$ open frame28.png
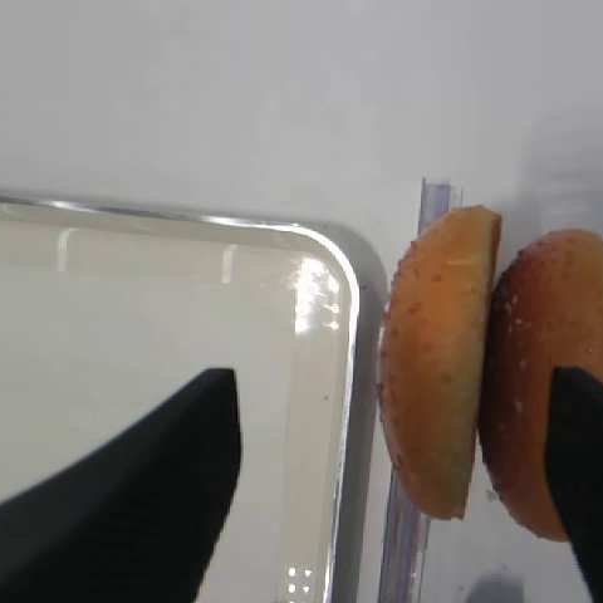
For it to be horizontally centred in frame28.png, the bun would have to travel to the left.
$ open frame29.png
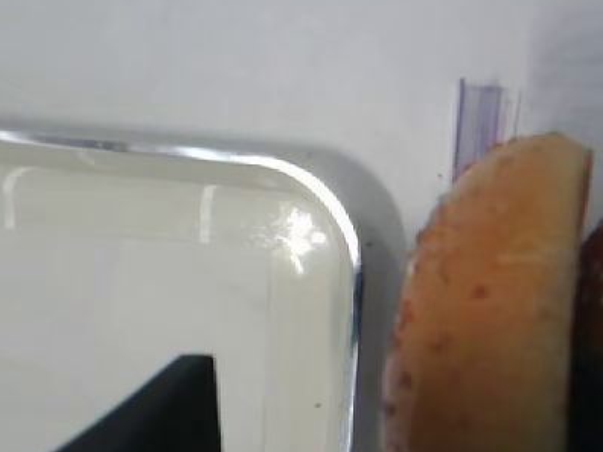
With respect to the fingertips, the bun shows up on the right side of the frame.
